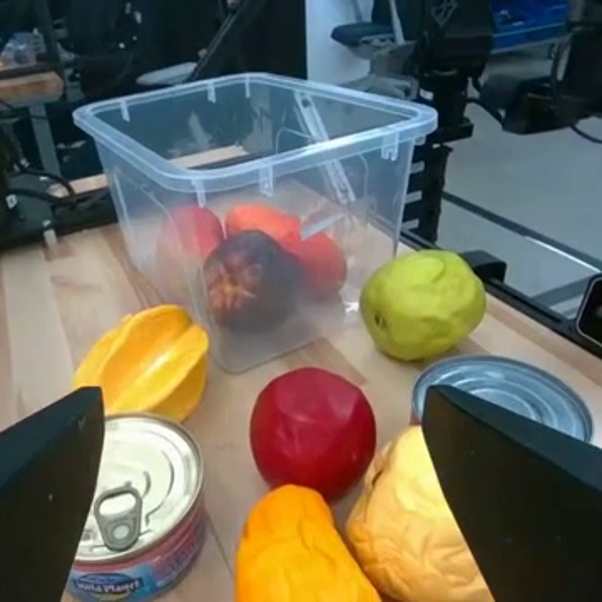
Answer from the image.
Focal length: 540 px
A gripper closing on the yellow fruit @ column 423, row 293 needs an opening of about 7.4 cm.
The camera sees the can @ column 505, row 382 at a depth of 29.9 cm.
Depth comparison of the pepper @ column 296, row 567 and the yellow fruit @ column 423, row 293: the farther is the yellow fruit.
